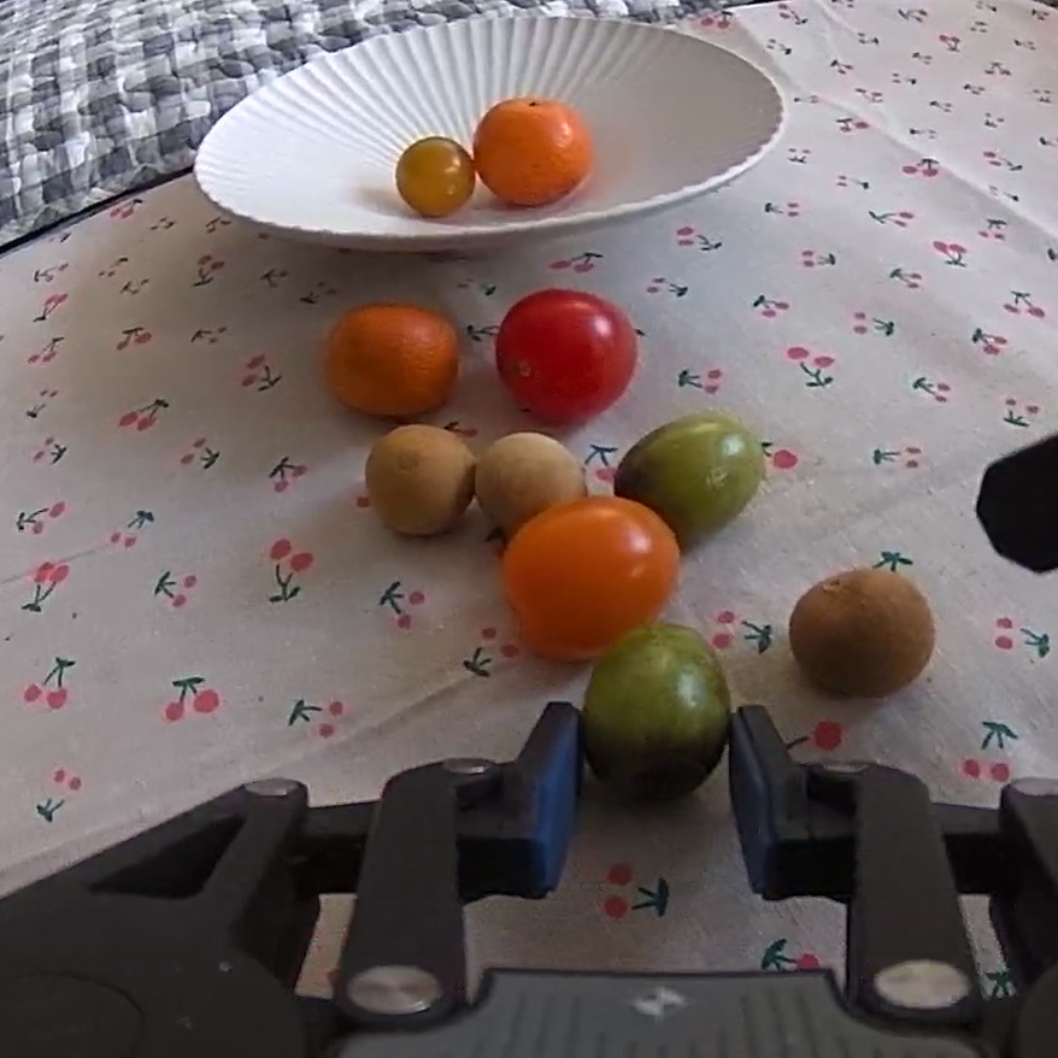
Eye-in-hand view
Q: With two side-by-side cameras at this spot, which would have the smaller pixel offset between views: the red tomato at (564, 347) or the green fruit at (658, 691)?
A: The red tomato.
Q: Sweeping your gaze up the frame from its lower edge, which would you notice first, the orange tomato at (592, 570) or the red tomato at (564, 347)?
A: The orange tomato.
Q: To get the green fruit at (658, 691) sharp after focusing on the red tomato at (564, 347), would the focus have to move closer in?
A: Yes.
